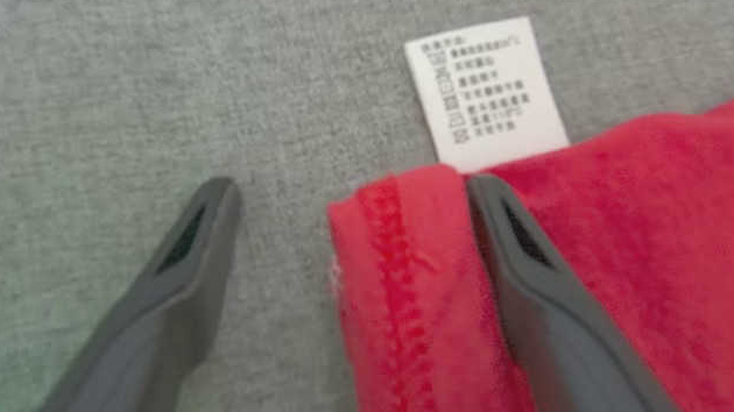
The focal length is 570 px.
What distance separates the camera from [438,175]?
0.097 meters

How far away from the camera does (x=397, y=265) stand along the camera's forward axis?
0.093m

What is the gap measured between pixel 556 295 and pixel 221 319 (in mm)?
48

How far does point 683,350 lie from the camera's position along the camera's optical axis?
0.333 feet

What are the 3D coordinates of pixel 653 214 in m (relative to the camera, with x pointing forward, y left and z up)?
(0.106, -0.051, -0.001)

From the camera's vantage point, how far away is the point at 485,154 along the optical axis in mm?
104

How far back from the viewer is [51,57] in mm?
92

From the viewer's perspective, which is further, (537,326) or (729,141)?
(729,141)

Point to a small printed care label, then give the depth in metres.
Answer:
[486, 91], 0.107 metres

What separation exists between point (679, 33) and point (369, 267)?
0.086 meters

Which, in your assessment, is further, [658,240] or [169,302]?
[658,240]

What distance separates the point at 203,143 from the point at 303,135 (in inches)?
0.67

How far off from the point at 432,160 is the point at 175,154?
4.4 centimetres

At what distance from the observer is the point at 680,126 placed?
0.365ft

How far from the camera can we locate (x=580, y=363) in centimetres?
7.2

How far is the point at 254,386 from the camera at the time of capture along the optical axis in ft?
0.295

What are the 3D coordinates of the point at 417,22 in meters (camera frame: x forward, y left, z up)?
(0.108, -0.010, 0.035)
